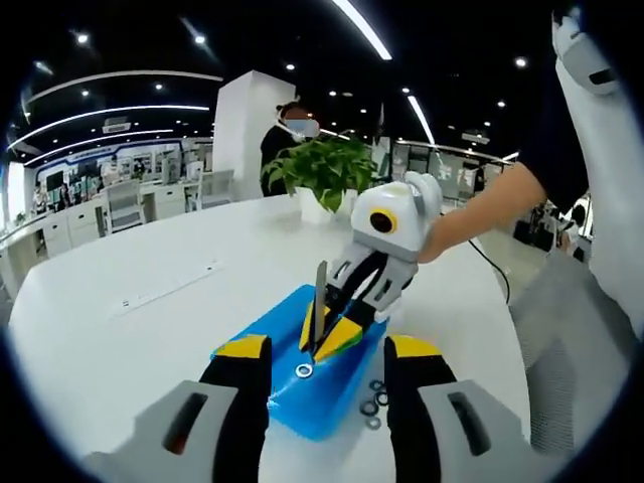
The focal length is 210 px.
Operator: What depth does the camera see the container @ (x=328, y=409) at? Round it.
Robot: 0.16 meters
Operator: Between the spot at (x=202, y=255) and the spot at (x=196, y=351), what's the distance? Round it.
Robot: 0.31 meters
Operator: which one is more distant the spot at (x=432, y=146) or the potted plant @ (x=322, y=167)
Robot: the spot at (x=432, y=146)
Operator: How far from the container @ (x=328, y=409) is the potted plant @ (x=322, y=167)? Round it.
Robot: 0.63 meters
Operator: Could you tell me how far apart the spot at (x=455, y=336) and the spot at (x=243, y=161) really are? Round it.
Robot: 3.25 meters
